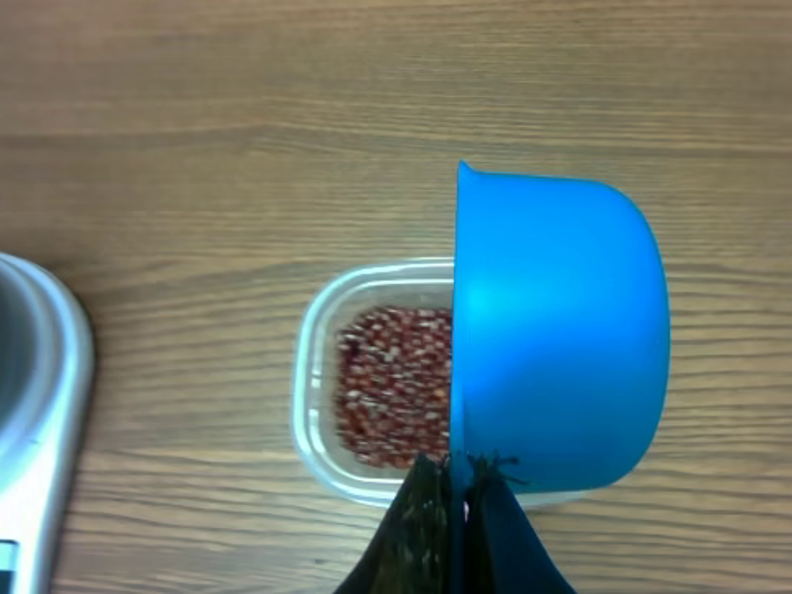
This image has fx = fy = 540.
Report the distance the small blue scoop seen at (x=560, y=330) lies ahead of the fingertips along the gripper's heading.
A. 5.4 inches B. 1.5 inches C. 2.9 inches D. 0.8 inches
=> D
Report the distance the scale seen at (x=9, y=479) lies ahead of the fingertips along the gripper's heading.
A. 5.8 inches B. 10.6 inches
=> A
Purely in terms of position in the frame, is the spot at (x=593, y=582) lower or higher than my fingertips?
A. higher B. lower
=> B
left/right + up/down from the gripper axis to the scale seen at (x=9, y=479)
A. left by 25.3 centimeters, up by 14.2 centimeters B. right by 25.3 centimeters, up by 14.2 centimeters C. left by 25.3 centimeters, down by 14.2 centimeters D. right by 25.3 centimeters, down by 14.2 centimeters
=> C
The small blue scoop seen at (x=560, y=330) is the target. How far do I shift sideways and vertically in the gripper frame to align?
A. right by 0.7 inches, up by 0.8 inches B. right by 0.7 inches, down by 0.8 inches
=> A
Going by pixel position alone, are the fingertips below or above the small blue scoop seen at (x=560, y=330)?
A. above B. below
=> B
